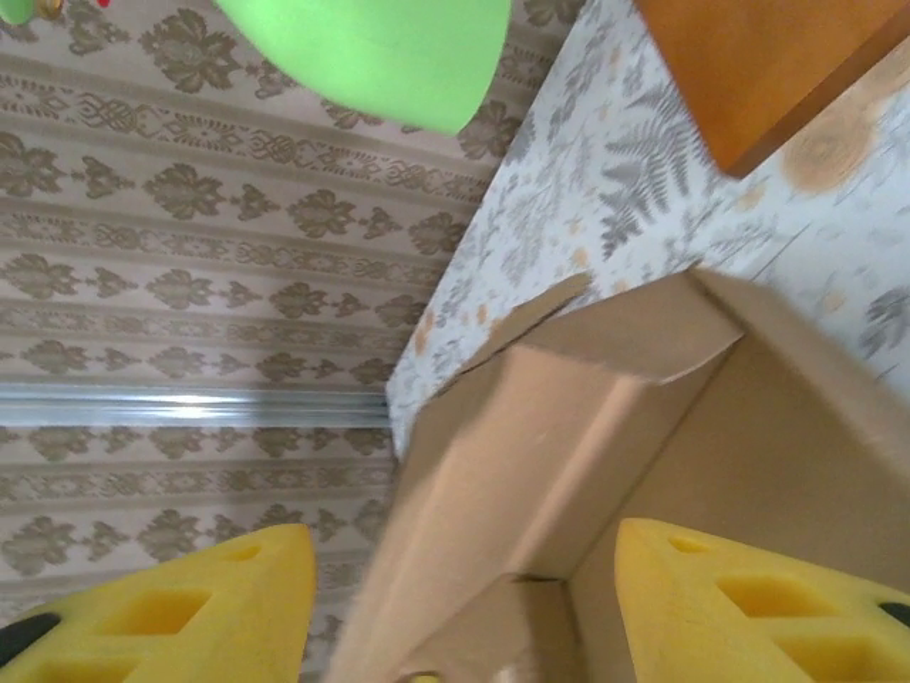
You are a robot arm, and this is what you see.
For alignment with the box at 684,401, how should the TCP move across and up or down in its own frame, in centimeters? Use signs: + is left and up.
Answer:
[-13.3, -9.9]
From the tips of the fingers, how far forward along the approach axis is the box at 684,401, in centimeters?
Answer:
21.0
